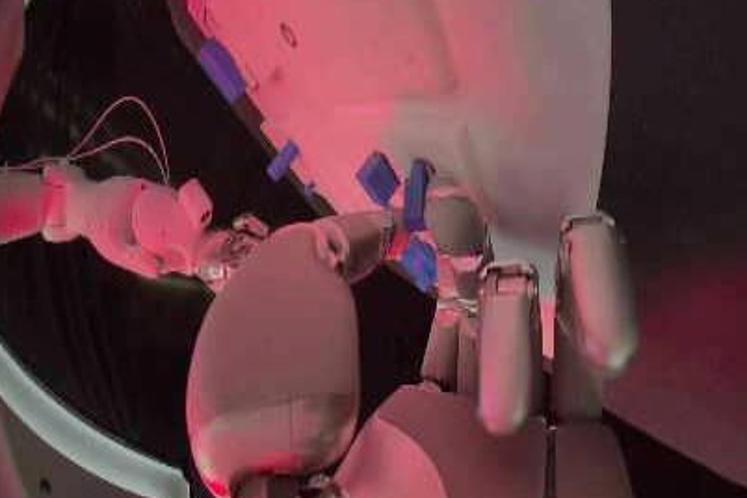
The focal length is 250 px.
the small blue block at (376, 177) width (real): 1.8cm
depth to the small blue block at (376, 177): 13.7cm
